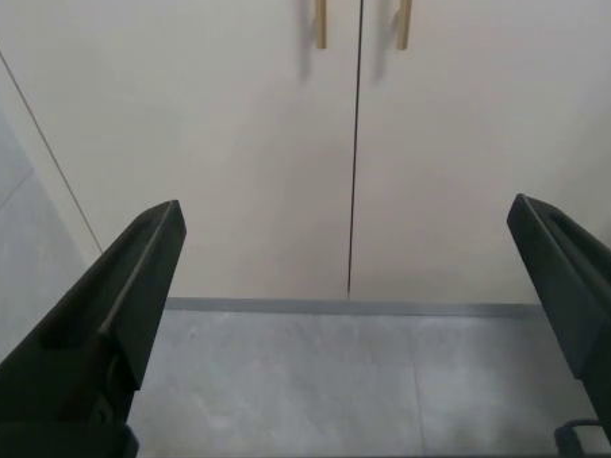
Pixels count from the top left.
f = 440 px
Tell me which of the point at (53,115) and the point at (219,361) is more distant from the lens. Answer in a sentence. Between the point at (53,115) and the point at (219,361), the object deeper in the scene is the point at (219,361).
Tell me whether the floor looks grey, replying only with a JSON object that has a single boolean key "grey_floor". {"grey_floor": true}
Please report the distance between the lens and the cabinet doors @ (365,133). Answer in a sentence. Relative to the camera, the cabinet doors @ (365,133) sits at a depth of 52.9 centimetres.
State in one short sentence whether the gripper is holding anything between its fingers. No, there is nothing held between the gripper's fingers.
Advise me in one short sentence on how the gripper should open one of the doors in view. Grip one of the vertical gold-coloured handles near the top of the view and pull it gently outward.
